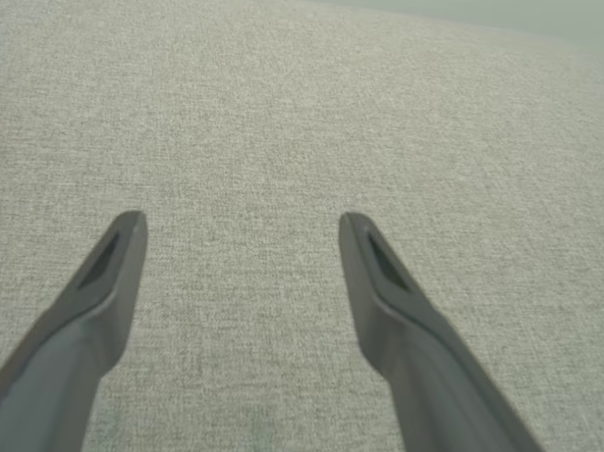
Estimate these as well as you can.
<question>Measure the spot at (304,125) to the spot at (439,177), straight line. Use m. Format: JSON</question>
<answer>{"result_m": 0.070}</answer>
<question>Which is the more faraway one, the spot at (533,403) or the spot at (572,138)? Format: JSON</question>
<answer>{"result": "spot at (572,138)"}</answer>
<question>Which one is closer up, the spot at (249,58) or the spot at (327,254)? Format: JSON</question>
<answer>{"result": "spot at (327,254)"}</answer>
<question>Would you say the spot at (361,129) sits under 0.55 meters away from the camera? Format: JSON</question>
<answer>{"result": true}</answer>
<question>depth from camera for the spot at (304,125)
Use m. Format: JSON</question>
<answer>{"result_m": 0.246}</answer>
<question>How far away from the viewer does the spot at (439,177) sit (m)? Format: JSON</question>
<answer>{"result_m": 0.246}</answer>
